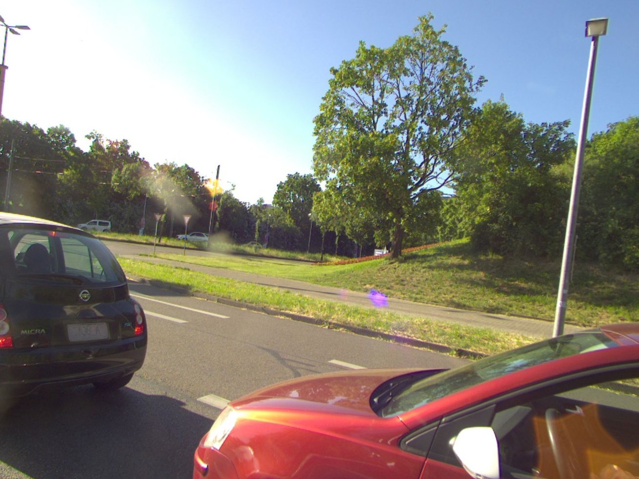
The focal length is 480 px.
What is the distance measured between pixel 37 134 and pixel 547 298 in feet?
241

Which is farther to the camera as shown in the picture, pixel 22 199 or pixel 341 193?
pixel 22 199

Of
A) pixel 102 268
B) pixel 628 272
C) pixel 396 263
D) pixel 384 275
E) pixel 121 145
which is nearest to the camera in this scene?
pixel 102 268

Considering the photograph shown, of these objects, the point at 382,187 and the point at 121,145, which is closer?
the point at 382,187

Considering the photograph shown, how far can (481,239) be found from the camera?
23.3m

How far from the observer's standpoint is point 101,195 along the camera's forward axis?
7139cm

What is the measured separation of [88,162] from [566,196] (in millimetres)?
67853

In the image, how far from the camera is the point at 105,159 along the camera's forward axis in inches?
2837

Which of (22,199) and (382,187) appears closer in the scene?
(382,187)

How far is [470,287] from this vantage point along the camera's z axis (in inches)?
752

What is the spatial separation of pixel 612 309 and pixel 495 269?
5.19 metres

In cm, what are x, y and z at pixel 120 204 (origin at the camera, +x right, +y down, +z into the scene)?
(-3106, -534, 7268)

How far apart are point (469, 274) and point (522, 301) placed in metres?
3.50

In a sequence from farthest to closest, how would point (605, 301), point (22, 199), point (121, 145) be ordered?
point (121, 145), point (22, 199), point (605, 301)

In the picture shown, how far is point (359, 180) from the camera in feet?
74.4

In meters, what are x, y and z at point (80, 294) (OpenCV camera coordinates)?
(-1.90, 0.42, 3.65)

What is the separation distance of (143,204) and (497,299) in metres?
67.2

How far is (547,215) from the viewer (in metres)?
20.8

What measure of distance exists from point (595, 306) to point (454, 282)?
5034 millimetres

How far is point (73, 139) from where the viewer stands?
234 ft

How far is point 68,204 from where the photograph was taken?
6782 centimetres

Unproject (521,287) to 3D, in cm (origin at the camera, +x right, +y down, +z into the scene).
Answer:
(735, 171, 1836)

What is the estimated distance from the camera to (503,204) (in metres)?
22.2
